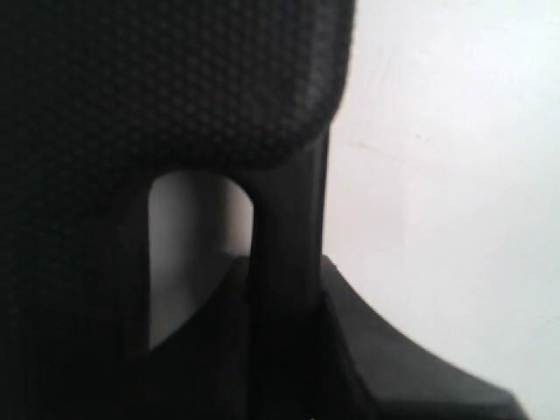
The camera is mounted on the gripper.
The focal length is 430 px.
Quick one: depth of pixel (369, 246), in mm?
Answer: 134 millimeters
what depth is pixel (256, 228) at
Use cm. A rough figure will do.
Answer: 9 centimeters
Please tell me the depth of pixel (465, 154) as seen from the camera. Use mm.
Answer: 130 millimeters
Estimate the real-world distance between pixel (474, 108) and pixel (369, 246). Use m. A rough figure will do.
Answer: 0.05 meters
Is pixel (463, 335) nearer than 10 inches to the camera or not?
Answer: yes
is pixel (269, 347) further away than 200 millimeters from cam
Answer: no
